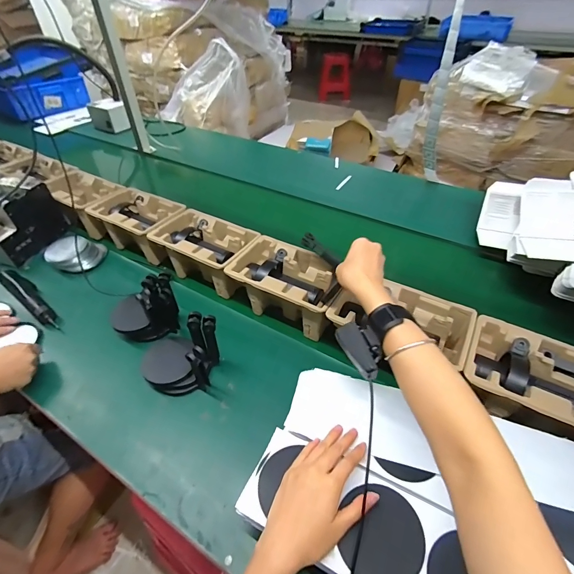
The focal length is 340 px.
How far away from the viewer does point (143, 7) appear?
1.839 metres

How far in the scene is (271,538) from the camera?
0.355 meters

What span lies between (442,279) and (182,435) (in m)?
0.817

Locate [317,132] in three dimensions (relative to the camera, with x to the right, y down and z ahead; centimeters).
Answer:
(20.1, -102.0, 222.5)

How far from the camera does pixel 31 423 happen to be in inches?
30.19

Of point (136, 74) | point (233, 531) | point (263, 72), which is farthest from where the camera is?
point (263, 72)

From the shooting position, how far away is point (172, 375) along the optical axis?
58.4cm

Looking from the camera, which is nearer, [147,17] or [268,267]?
[268,267]

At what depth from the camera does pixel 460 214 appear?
99.0cm

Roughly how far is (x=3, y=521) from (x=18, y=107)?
5.719 feet

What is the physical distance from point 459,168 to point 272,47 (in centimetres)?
160.3

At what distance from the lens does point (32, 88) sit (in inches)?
62.84

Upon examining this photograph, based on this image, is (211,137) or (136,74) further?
(136,74)

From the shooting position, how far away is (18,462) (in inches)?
29.01

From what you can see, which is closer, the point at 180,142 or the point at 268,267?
the point at 268,267

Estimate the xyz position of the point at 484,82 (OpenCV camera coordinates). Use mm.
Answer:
(961, -991, 1630)

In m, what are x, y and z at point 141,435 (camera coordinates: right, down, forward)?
(-0.236, 0.240, 0.542)

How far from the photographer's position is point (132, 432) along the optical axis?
54.5 cm

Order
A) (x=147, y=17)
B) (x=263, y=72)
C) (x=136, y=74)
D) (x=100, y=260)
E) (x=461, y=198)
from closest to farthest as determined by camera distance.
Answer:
1. (x=100, y=260)
2. (x=461, y=198)
3. (x=147, y=17)
4. (x=136, y=74)
5. (x=263, y=72)

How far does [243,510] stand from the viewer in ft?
1.298

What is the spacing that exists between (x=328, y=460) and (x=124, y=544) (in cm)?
100.5

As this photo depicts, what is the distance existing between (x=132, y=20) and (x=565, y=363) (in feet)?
8.285

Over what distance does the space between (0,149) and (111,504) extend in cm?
125.8
